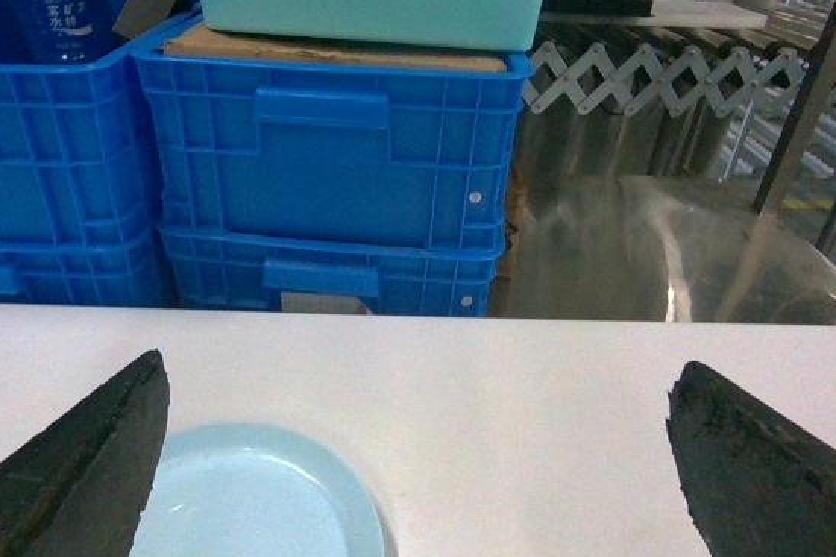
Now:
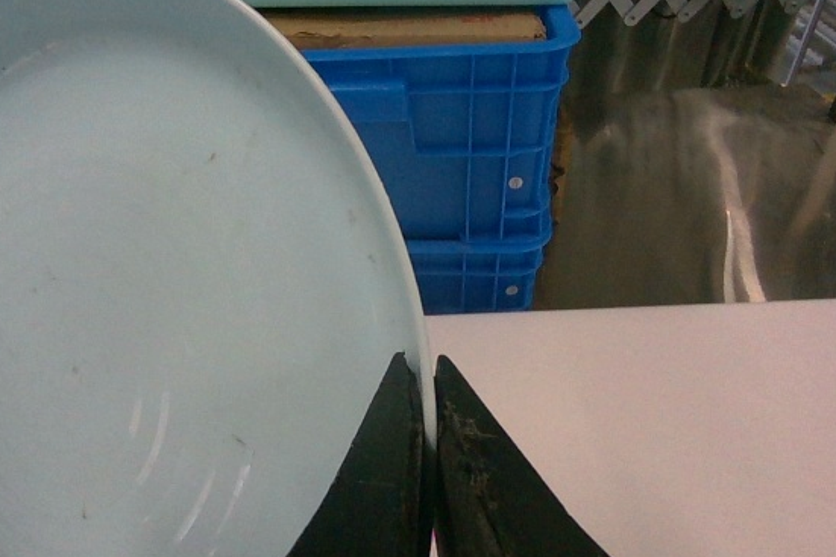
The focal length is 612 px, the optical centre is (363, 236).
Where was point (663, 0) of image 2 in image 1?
[612, 95]
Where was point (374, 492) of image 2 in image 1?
on the gripper
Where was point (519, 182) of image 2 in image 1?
[478, 197]
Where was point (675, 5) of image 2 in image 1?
[622, 100]
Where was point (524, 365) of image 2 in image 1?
[475, 359]
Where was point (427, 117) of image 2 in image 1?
[403, 129]
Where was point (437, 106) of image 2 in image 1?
[412, 121]
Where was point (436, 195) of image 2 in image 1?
[405, 203]
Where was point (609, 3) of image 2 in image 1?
[564, 93]
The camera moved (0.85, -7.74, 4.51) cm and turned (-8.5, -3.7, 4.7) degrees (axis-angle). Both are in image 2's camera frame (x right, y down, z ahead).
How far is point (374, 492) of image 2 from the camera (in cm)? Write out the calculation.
Same point in image 1: it moves with the camera, so can't triangulate
Estimated depth ≈ 6.9 cm
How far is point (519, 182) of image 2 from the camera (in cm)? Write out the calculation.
Same point in image 1: (478, 197)
Lens distortion: small
Without the rotation = (478, 197) rotated by (8.5, 3.7, -4.7) degrees = (515, 92)
Shift in y = 92 - 182 = -90 px
Pixels from centre = 92 - 236 = -144 px
Depth = (focal length * move down - pixels from centre * move ahead) / shift = (612 * (-7.74) - (-144) * 4.51) / (-90) = (-4736.88 - (-649.44)) / (-90) = -4087.44 / (-90) = 45.4 cm
